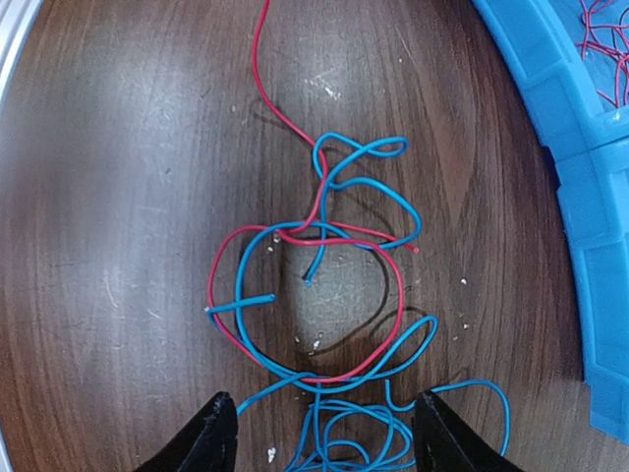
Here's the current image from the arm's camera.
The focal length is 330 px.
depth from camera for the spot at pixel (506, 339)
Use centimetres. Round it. About 15 centimetres.
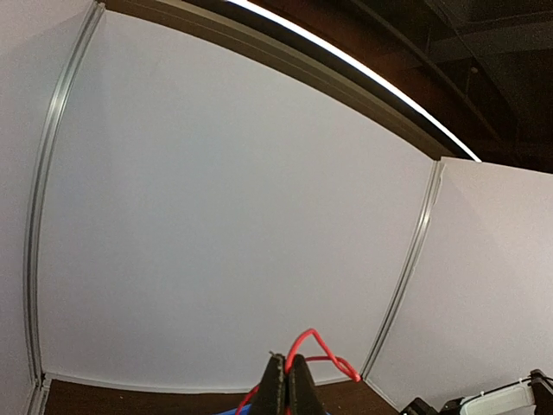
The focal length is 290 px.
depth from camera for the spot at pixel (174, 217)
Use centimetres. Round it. About 66 centimetres.
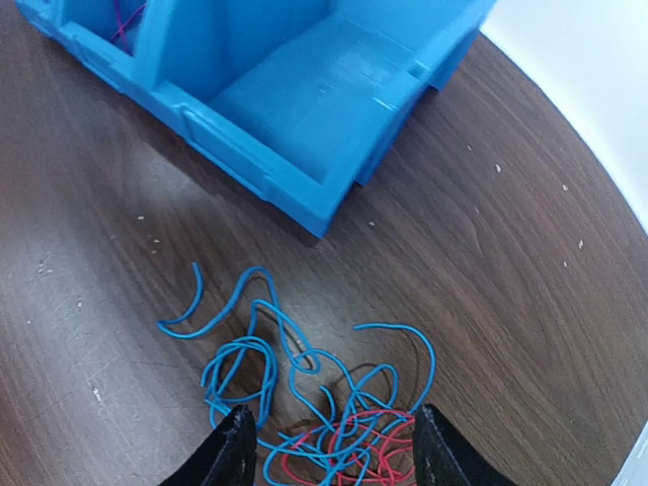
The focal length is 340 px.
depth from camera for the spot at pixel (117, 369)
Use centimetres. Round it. About 18 centimetres.
